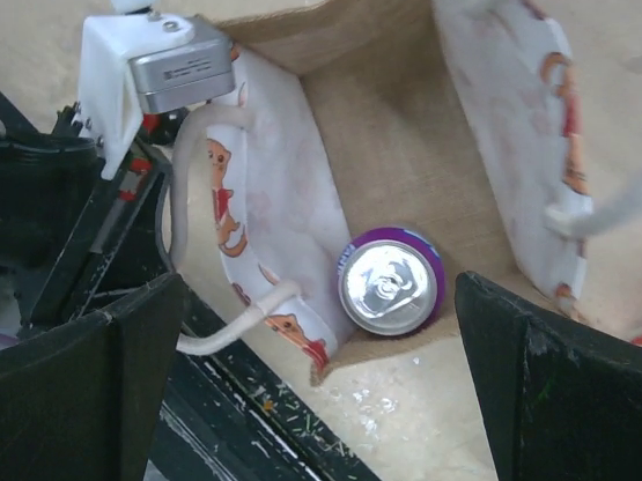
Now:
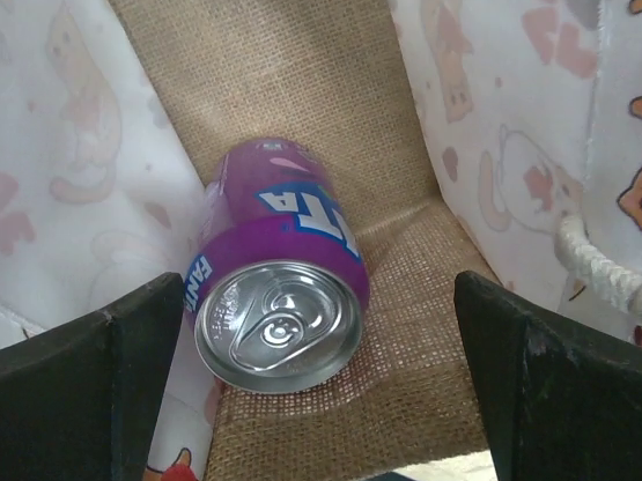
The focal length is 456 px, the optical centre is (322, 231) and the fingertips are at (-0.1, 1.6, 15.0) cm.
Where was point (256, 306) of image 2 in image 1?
[375, 270]
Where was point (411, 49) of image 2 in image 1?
[490, 165]
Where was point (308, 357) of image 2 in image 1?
[403, 314]
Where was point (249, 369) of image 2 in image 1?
[367, 314]
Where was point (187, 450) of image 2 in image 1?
[324, 340]
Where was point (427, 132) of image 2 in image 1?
[503, 218]
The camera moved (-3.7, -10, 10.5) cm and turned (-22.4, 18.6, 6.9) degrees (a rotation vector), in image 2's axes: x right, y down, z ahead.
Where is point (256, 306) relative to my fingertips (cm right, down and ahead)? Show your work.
Match in image 1: (375, 270)
Lens distortion: small
Without the rotation = (375, 270) rotated by (22.4, -18.6, -6.9) degrees = (216, 87)
Disparity in y = 87 − 306 = -219 px
Pixels from centre = 87 − 231 = -144 px
Depth = (focal length × move down − pixels from centre × move ahead) ÷ disparity = (456 × (-10) − (-144) × 10.5) ÷ (-219) = (-4560 − (-1512)) ÷ (-219) = -3048 ÷ (-219) = 13.9 cm
Right of the camera = (x − centre x) × depth ÷ focal length = (256 − 322) × 13.9 ÷ 456 = -2.0 cm
Down from the camera = (y − centre y) × depth ÷ focal length = (306 − 231) × 13.9 ÷ 456 = 2.3 cm
From the fingertips = (right, down, depth) − fingertips = (-2.0, 2.3, 13.9) − (-0.1, 1.6, 15.0) = (-1.9, 0.7, -1.1) cm
If I closed now, would that point be between the fingertips? yes
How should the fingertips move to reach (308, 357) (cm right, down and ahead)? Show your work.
Match in image 1: (403, 314)
Lens distortion: small
Without the rotation = (403, 314) rotated by (22.4, -18.6, -6.9) degrees = (250, 131)
Disparity in y = 131 − 357 = -226 px
Pixels from centre = 131 − 231 = -100 px
Depth = (focal length × move down − pixels from centre × move ahead) ÷ disparity = (456 × (-10) − (-100) × 10.5) ÷ (-226) = (-4560 − (-1050)) ÷ (-226) = -3510 ÷ (-226) = 15.5 cm
Right of the camera = (x − centre x) × depth ÷ focal length = (308 − 322) × 15.5 ÷ 456 = -0.5 cm
Down from the camera = (y − centre y) × depth ÷ focal length = (357 − 231) × 15.5 ÷ 456 = 4.3 cm
From the fingertips = (right, down, depth) − fingertips = (-0.5, 4.3, 15.5) − (-0.1, 1.6, 15.0) = (-0.4, 2.7, 0.5) cm
If I closed now, would that point be between the fingertips? no
